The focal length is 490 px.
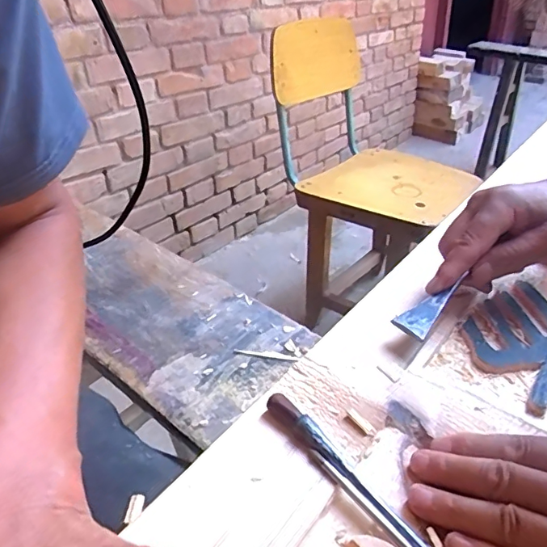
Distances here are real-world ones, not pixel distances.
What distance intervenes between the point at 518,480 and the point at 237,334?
0.862 ft

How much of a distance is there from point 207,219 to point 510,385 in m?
1.255

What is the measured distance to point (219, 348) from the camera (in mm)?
447

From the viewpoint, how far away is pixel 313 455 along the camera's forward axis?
30.3 cm

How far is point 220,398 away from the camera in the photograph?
1.308 feet

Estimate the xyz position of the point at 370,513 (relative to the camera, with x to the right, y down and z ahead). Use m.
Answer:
(0.054, 0.132, 0.279)

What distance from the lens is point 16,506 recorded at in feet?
0.783

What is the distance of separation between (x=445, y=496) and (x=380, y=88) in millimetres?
2312

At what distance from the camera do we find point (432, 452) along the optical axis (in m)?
0.302

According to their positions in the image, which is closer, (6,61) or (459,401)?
(6,61)

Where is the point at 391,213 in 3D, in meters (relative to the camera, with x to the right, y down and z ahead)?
(0.245, -0.125, 0.991)

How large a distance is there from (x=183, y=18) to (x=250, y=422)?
1.180 m

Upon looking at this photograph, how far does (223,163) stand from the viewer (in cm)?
151.6

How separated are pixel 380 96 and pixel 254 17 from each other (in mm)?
1010

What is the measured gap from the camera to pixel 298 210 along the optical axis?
1854mm

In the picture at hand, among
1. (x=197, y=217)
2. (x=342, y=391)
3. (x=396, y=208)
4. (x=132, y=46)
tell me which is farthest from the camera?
(x=197, y=217)

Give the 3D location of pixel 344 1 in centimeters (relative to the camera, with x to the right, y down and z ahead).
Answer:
(27.7, -106.2, 180.6)

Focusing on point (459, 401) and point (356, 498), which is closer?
point (356, 498)

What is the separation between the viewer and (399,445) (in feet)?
1.060

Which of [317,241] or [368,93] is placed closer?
[317,241]

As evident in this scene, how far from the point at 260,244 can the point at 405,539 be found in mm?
1430

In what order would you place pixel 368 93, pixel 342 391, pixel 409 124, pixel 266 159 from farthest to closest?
1. pixel 409 124
2. pixel 368 93
3. pixel 266 159
4. pixel 342 391

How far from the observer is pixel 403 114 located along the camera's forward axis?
2.527 m
